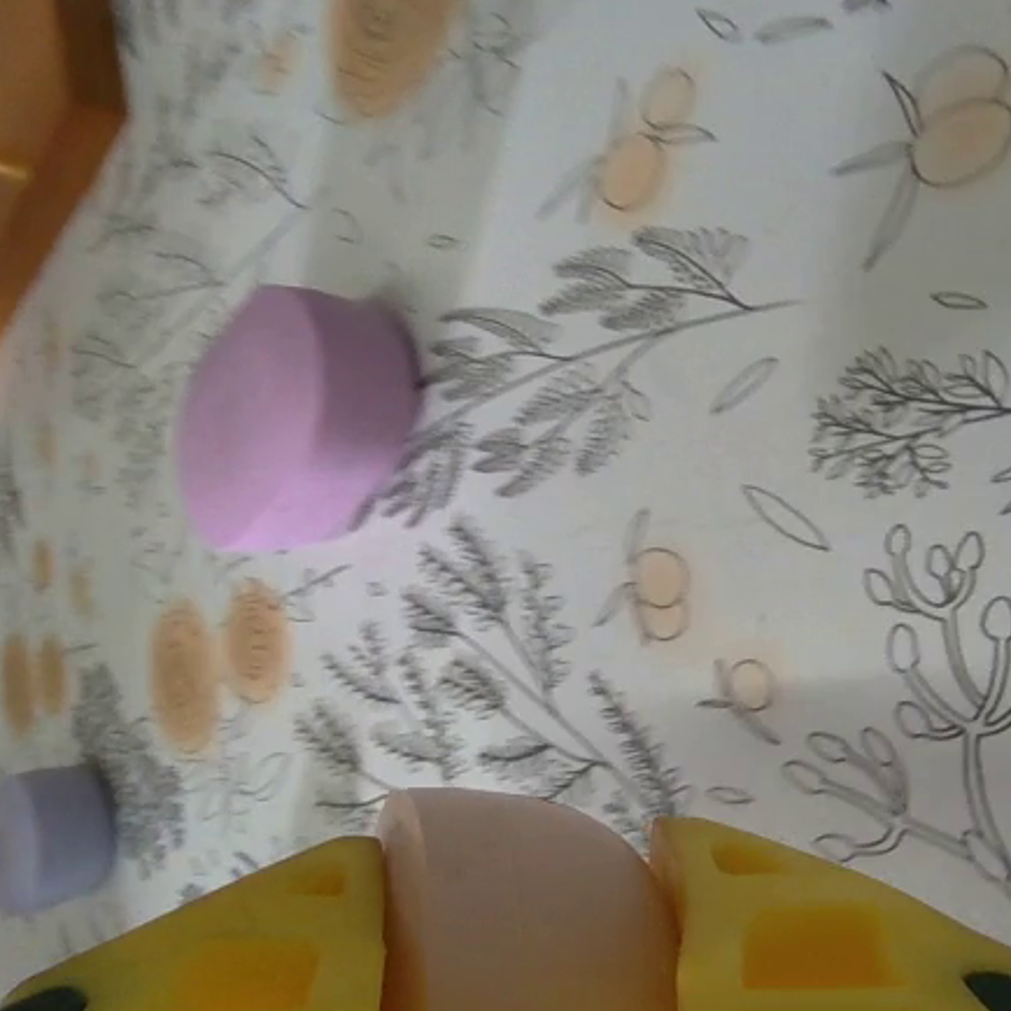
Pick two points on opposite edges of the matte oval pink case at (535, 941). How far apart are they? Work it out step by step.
Real size ≈ 2.2 cm
Endpoints: (390, 941), (674, 941)
Size in pixels = 674 - 390 = 284 px
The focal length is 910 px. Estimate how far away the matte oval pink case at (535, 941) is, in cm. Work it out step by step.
Depth = focal length × real size / size in pixels = 910 × 2.2 / 284 = 7.0 cm
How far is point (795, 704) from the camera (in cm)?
11.7
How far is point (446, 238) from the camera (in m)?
0.165
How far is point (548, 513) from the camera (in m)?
0.148
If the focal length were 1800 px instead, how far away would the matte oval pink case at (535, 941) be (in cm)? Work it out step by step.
Depth = focal length × real size / size in pixels = 1800 × 2.2 / 284 = 13.9 cm
